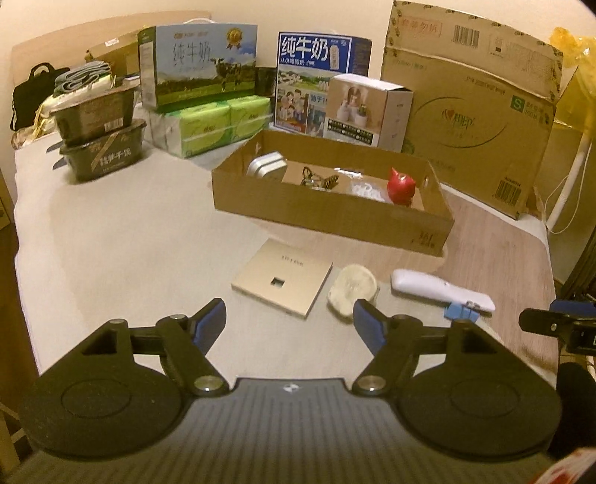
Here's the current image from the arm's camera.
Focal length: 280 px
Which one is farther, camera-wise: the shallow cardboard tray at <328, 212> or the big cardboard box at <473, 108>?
the big cardboard box

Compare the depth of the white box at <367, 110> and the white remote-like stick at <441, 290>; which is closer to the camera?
the white remote-like stick

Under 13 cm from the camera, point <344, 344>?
nope

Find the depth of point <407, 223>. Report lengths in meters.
about 0.332 m

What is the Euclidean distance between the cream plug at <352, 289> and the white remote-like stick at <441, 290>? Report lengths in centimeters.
about 11.6 cm

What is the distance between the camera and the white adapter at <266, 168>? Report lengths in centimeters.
about 39.6 cm

